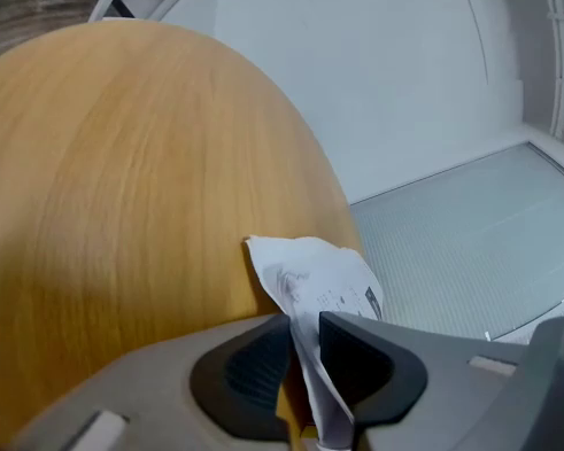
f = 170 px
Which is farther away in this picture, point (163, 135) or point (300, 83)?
Point (300, 83) is deeper.
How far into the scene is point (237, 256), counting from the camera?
116 mm, roughly.
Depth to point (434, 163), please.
Roughly 968 mm.
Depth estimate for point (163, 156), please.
It's roughly 87 mm from the lens.
